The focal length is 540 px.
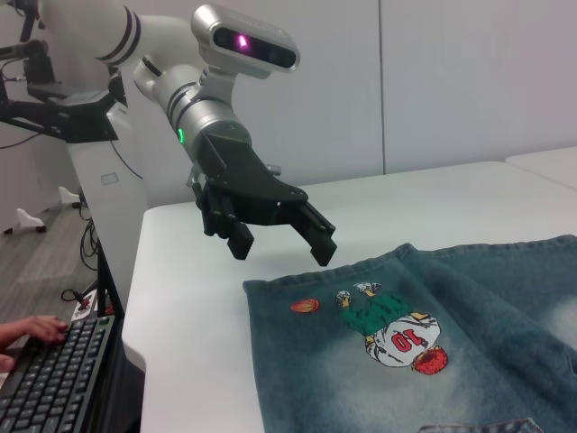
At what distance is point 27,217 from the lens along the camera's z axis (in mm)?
3044

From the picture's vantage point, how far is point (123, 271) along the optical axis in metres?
1.684

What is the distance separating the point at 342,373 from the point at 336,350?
0.031m

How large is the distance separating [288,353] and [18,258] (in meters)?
2.609

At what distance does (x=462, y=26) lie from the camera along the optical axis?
0.862 metres

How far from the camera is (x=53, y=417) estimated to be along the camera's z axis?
2.220ft

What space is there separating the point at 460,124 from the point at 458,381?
61.9 centimetres

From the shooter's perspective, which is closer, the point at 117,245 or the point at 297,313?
the point at 297,313

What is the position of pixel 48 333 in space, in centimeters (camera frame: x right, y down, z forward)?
(-38.0, 17.8, 85.3)

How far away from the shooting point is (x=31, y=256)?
268.8cm

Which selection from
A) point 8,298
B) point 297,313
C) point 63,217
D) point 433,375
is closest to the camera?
point 433,375

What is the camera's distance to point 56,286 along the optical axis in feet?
7.626

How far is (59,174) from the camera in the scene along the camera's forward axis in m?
3.399

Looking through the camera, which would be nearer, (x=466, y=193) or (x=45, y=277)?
(x=466, y=193)

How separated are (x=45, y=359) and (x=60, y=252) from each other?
2054 millimetres

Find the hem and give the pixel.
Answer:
(315, 275)

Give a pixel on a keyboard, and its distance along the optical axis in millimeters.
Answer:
(54, 370), 772 millimeters

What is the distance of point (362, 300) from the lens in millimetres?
508

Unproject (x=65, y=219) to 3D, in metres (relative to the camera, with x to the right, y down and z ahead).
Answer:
(-1.327, 0.008, 3.192)
